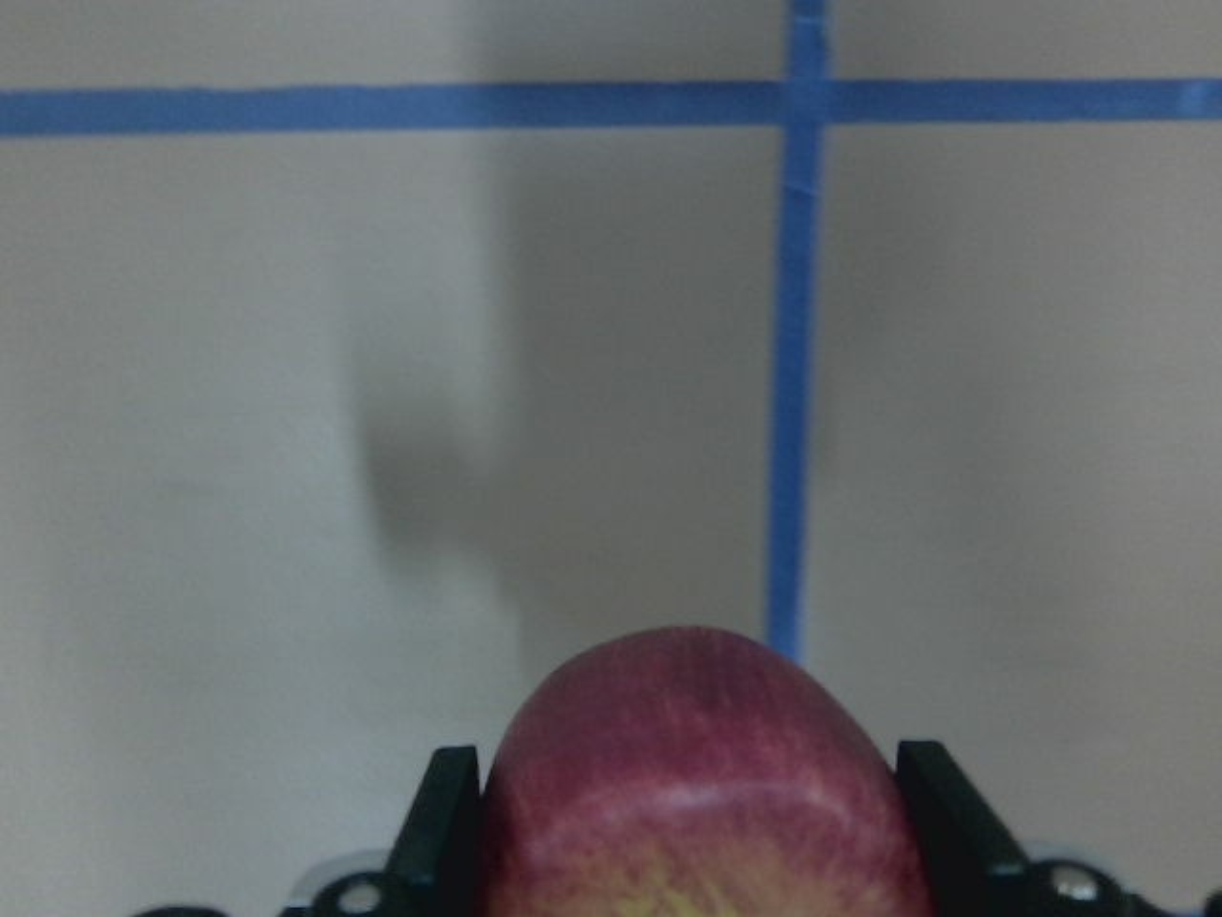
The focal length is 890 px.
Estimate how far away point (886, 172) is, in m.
0.215
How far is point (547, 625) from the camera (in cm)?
22.7
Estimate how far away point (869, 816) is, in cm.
12.5
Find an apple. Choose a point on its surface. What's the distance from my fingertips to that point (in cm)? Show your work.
Where the fingertips would meet: pixel (684, 779), depth: about 16.0 cm
Apple: pixel (676, 774), depth: about 12.1 cm
Ahead = object depth - fingertip depth = 12.1 - 16.0 = -3.9 cm
Right of the fingertips: about -0.4 cm
Down from the fingertips: about -1.5 cm
Total distance = sqrt(ahead^2 + right^2 + down^2) = sqrt((-3.9)^2 + (-0.4)^2 + (-1.5)^2) = 4.2 cm
